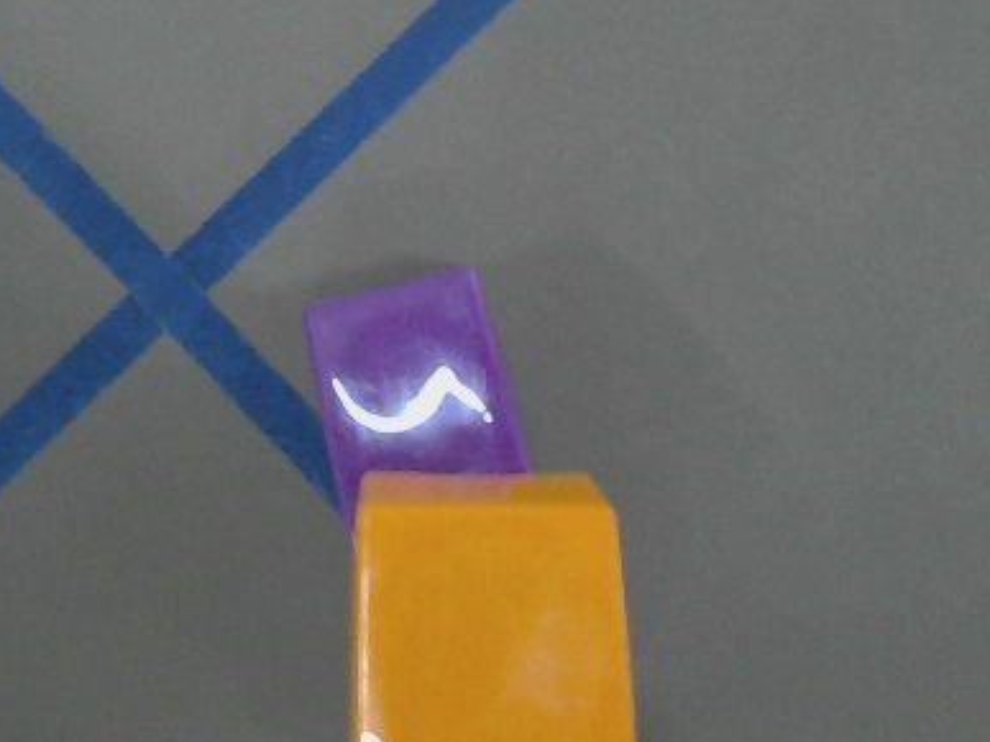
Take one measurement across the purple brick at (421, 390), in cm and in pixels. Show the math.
True span ≈ 3.1 cm
Edges: (323, 417), (503, 368)
Span in the image = √((503 − 323)² + (417 − 368)²) = 187 px
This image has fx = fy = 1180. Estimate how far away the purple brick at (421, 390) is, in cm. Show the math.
Depth = focal length × true span ÷ span in the image = 1180 × 3.1 ÷ 187 = 19.6 cm
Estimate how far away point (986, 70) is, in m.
0.222
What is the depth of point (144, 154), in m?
0.226
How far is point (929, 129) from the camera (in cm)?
22.2
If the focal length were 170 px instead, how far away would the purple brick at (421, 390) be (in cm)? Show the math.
Depth = focal length × true span ÷ span in the image = 170 × 3.1 ÷ 187 = 2.8 cm
